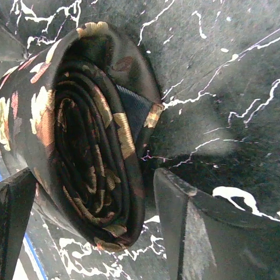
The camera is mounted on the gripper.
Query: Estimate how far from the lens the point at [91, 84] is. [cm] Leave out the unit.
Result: 14
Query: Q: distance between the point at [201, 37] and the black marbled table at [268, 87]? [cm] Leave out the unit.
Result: 4
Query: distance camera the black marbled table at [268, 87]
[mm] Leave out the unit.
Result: 112
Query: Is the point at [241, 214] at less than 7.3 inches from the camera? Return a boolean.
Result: True
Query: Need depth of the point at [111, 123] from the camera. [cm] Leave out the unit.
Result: 14
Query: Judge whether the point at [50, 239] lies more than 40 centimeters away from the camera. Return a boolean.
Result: False
